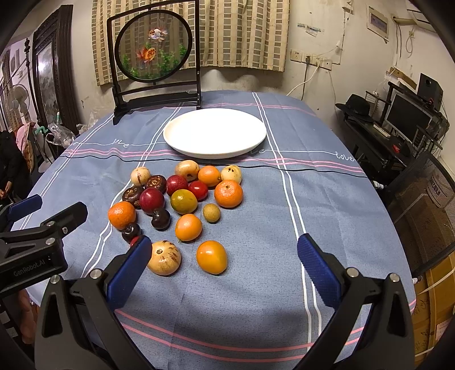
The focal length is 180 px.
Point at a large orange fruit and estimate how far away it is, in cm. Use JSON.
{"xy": [209, 175], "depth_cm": 29.6}
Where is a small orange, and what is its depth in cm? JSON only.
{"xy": [122, 213], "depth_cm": 22.2}
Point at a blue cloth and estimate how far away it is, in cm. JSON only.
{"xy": [258, 315], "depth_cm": 15.6}
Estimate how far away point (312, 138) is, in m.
0.43
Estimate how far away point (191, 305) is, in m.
0.17
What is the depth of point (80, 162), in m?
0.37
